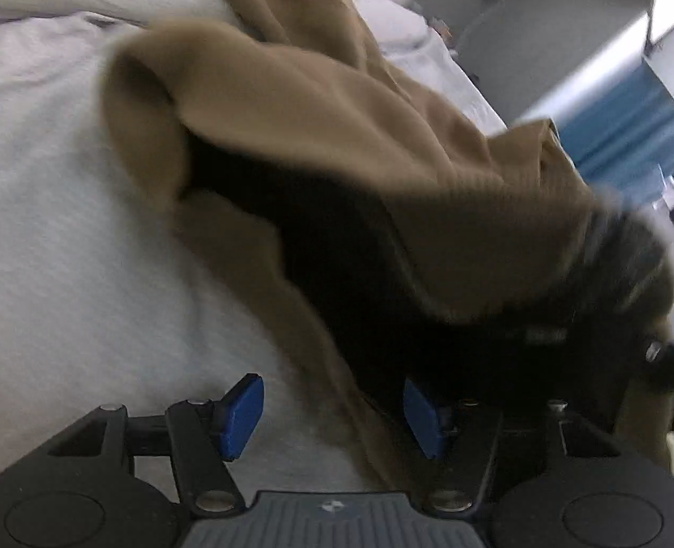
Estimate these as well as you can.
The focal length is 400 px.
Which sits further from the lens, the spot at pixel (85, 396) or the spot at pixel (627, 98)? Comparing the spot at pixel (627, 98) with the spot at pixel (85, 396), the object at greater depth is the spot at pixel (627, 98).
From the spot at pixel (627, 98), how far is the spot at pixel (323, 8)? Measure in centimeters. Measured in 3D, the distance from the spot at pixel (627, 98) to the spot at pixel (323, 8) is 225.4 cm.
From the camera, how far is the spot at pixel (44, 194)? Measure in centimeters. The camera is separated from the spot at pixel (44, 194) by 16.2 cm.
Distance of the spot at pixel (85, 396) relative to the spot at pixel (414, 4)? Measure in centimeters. The distance of the spot at pixel (414, 4) from the spot at pixel (85, 396) is about 147.8 cm.
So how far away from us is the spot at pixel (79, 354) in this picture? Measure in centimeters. The depth at the spot at pixel (79, 354) is 14.3 cm.
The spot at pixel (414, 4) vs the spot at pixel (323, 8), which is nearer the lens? In the depth comparison of the spot at pixel (414, 4) and the spot at pixel (323, 8), the closer one is the spot at pixel (323, 8).
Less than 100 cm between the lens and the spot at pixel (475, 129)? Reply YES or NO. YES
